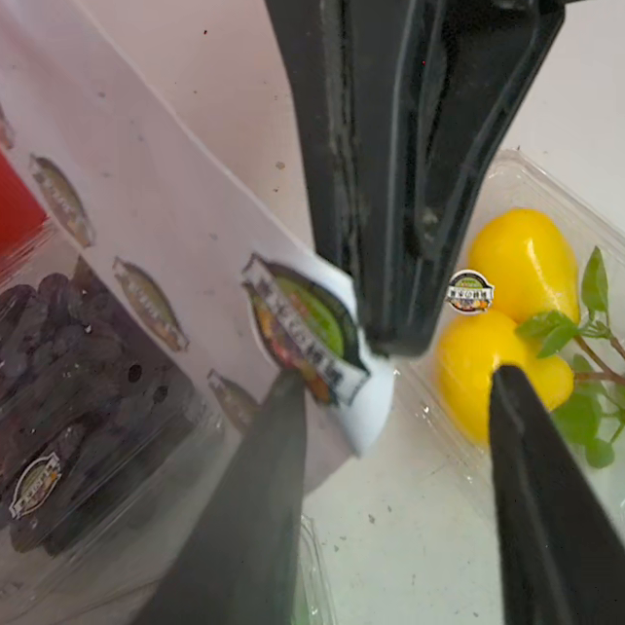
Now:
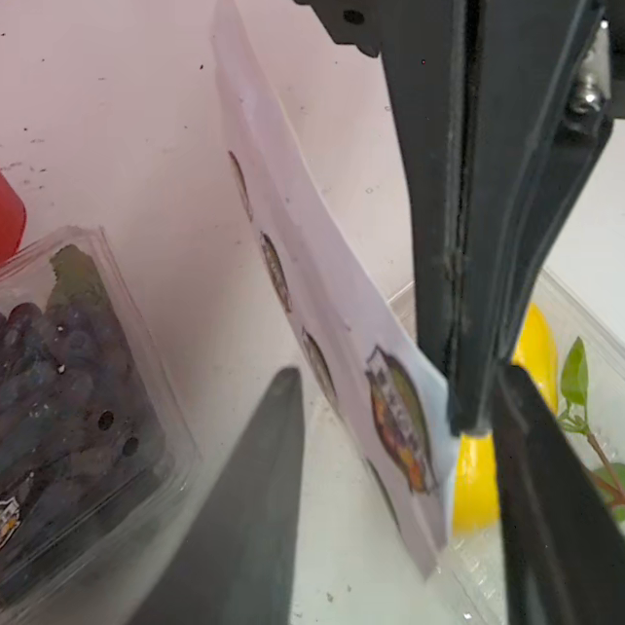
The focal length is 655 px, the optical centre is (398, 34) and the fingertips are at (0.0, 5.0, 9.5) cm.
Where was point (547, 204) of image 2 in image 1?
[485, 92]
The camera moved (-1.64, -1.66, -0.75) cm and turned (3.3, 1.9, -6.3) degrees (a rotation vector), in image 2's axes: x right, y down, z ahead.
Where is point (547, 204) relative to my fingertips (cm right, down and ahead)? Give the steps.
In image 1: (485, 92)
Lens distortion: small, but non-square pixels can throw off triangulation
Depth: about 14.1 cm
Right of the camera: about 3.2 cm
Down from the camera: about 3.4 cm
Offset = (right, down, depth) - fingertips = (3.2, 3.4, 14.1) - (0.0, 5.0, 9.5) = (3.2, -1.6, 4.6) cm
Between the fingers? no
